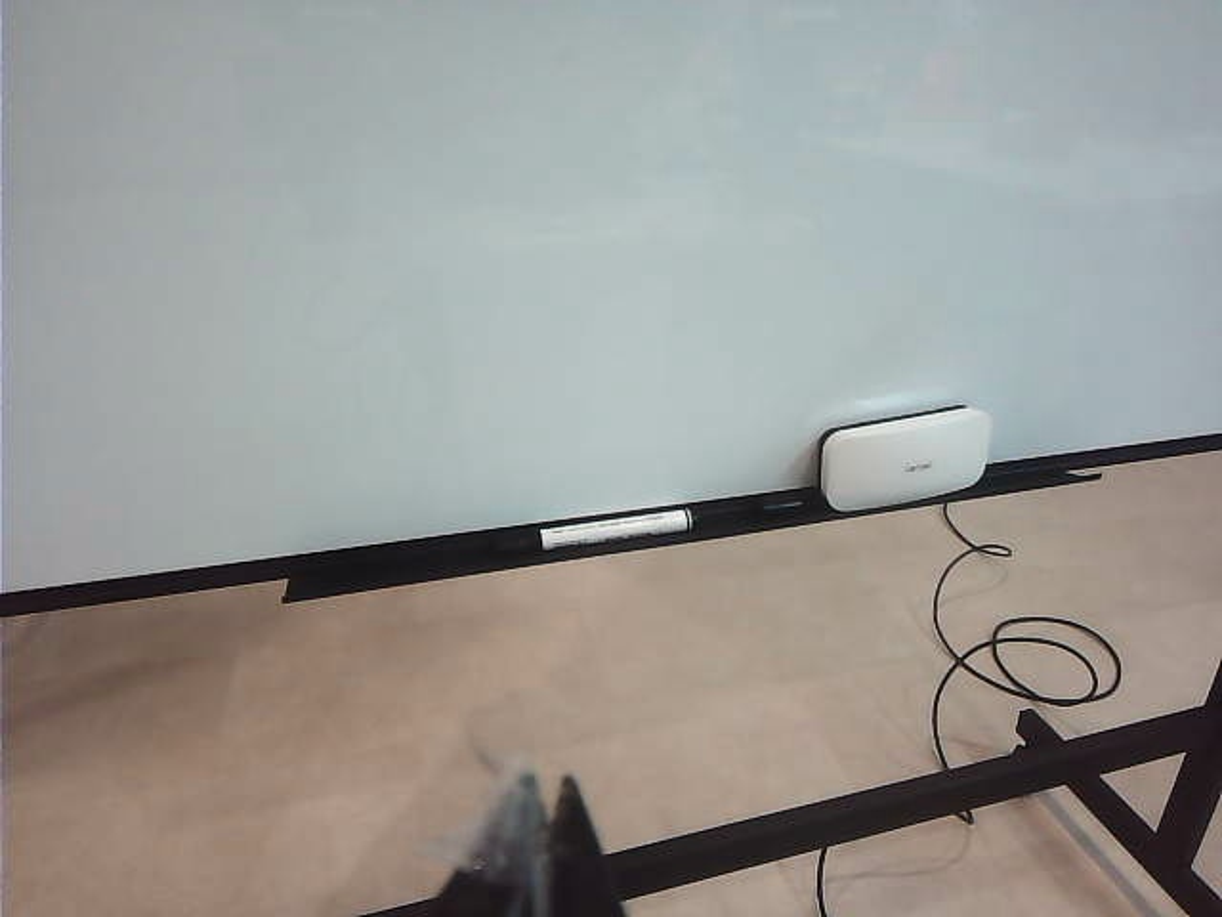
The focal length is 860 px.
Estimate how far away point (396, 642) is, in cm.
157.8
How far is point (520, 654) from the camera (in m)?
1.545
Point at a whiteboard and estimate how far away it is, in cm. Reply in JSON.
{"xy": [480, 230], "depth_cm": 49.9}
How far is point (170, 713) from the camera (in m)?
1.420
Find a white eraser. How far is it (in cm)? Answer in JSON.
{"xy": [907, 457], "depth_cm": 61.8}
